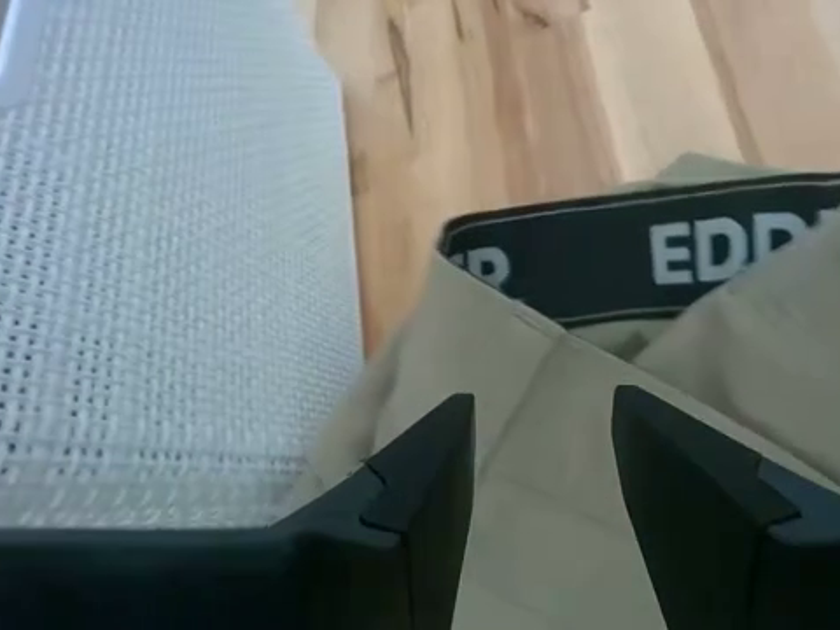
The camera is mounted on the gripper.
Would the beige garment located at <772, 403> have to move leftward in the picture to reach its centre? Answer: yes
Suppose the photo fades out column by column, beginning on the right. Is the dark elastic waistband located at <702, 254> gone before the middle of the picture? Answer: yes
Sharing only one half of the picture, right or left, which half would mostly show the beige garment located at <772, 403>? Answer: right
